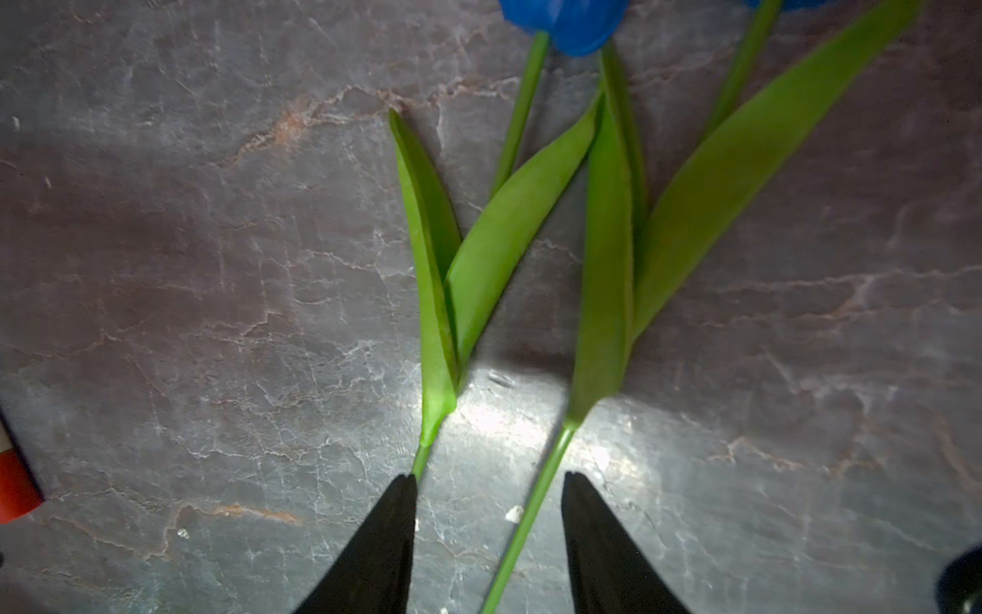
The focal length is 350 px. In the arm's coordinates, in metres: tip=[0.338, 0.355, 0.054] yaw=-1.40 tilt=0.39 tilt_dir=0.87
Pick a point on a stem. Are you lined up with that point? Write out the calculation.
Stem: at (540, 45)
Where the gripper would land: (512, 423)
Error right in the picture ~ 0.007 m
Error up in the picture ~ 0.121 m
Picture right, in the arm's axes = (cos(yaw), sin(yaw)) = (cos(-1.40), sin(-1.40)) = (0.170, -0.985)
Picture up, in the arm's axes = (-sin(yaw), cos(yaw)) = (0.985, 0.170)
Move = error right * picture right + error up * picture up = 0.007 * (0.170, -0.985) + 0.121 * (0.985, 0.170) = (0.120, 0.014) m
Target = tip + move = (0.338, 0.355) + (0.120, 0.014) = (0.458, 0.369) m
Distance to move = sqrt(0.120**2 + 0.014**2) = 0.121 m
Lined up (within 0.02 m)? 0.121 >= 0.02, so no
